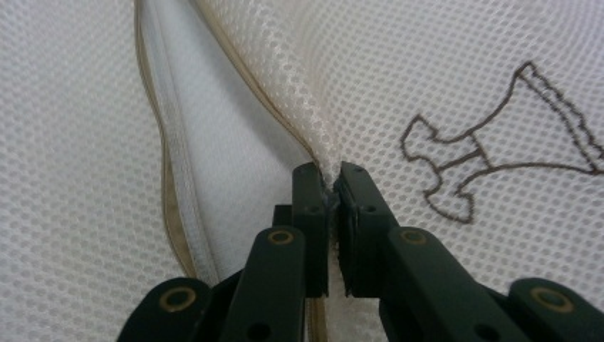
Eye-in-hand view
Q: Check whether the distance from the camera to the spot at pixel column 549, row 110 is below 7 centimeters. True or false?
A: False.
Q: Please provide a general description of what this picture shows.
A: A black two-jawed gripper is pinching the tan-trimmed edge of an opening in white mesh fabric, with a dark stitched outline design to the right.
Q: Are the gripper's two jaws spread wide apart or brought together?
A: Brought together
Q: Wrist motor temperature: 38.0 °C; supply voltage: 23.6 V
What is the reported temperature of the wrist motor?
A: 38.0 °C
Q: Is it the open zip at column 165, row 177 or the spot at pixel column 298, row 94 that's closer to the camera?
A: The spot at pixel column 298, row 94, by the look of it.
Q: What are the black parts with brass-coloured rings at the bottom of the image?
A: The robot gripper's jaws
